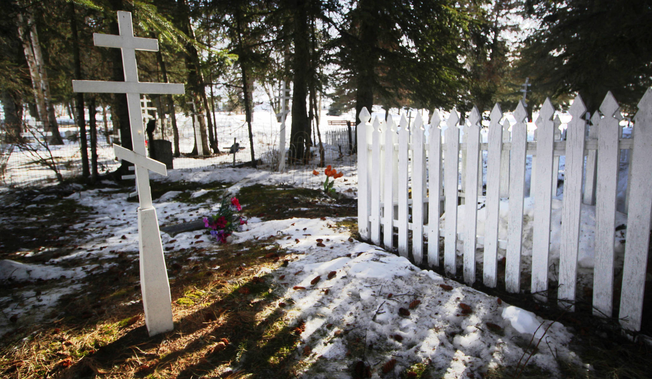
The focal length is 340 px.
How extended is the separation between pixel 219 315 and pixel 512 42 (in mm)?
22380

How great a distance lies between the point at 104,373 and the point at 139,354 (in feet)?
0.64

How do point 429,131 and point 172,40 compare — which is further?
point 172,40

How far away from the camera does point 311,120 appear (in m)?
12.5

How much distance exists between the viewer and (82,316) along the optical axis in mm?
2369

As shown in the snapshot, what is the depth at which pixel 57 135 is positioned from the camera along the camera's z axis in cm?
1645

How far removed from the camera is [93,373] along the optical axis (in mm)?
1808

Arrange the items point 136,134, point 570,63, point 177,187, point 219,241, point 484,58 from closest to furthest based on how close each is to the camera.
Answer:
1. point 136,134
2. point 219,241
3. point 570,63
4. point 177,187
5. point 484,58

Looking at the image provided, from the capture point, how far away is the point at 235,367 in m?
1.84

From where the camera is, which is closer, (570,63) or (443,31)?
(570,63)

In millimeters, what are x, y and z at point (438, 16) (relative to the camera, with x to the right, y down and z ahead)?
(2956, -4549, 8961)

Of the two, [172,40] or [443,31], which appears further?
[443,31]

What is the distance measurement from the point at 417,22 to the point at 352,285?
27.6ft

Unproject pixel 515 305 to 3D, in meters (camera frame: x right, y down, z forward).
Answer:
(1.34, 0.82, 2.41)

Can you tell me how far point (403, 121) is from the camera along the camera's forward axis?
3164mm

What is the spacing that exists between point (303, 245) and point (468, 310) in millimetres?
1780

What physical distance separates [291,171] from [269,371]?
311 inches

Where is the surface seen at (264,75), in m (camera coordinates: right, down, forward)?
(-2.16, -3.96, 11.90)

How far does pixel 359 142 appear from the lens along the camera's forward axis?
144 inches

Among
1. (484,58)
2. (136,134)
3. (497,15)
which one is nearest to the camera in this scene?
(136,134)

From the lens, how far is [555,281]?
2664mm

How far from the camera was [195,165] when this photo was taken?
485 inches

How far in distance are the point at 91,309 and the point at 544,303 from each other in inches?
128
